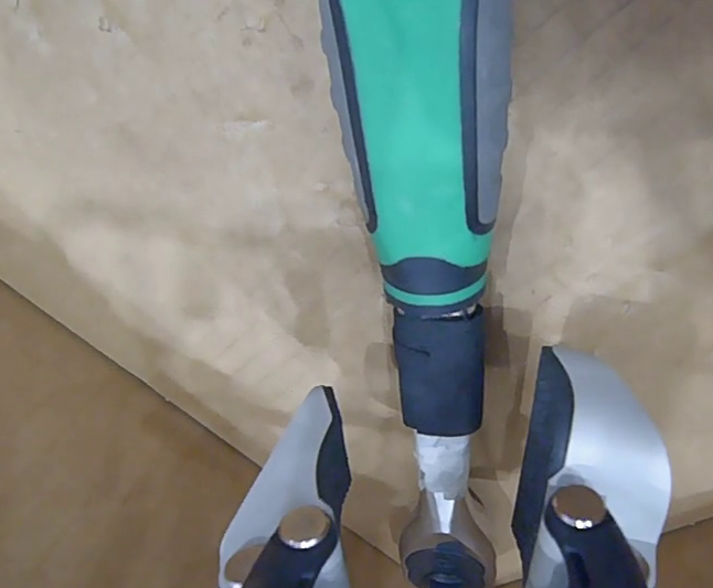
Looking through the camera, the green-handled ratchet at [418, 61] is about eight centimetres away.
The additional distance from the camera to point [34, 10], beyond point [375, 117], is three centimetres.
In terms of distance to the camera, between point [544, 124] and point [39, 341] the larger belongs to point [39, 341].
